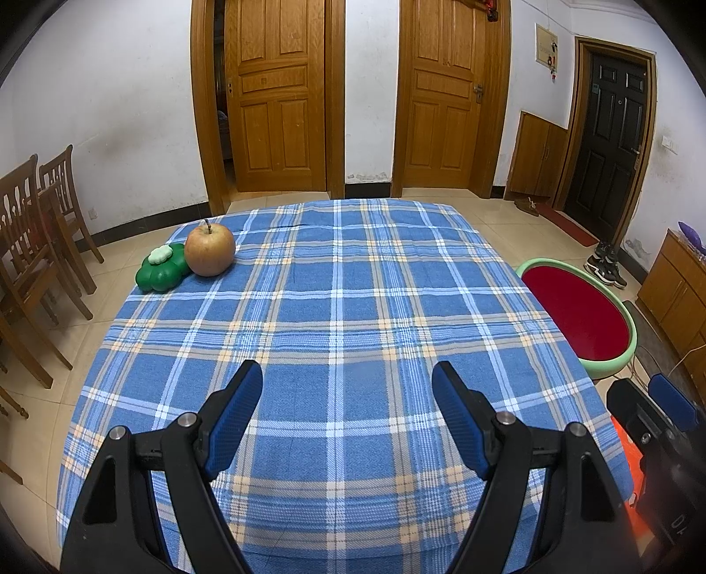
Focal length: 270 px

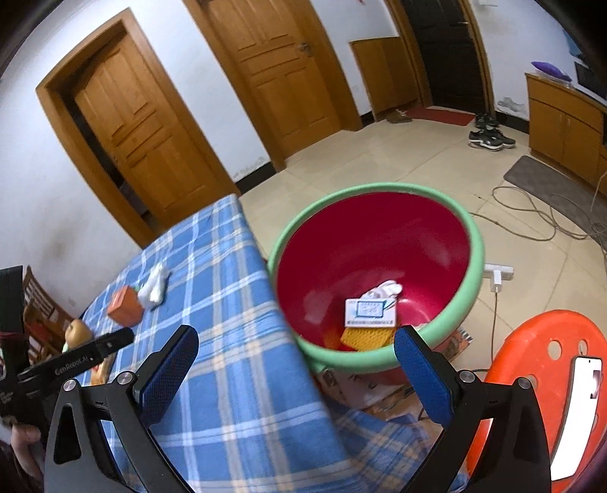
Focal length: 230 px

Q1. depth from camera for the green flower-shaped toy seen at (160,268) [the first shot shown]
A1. 11.6 in

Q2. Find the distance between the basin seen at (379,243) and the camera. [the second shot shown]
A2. 14.3 in

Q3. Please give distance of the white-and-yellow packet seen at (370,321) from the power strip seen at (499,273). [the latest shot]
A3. 22.9 in

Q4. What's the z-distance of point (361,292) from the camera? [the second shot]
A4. 17.2 in

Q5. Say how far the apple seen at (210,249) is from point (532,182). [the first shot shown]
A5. 111.0 in

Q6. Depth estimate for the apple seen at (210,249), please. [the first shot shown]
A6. 11.4 in

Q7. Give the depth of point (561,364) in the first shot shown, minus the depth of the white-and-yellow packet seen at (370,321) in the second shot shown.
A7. -6.3 in

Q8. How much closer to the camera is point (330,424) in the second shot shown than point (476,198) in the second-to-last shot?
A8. 77.3 in

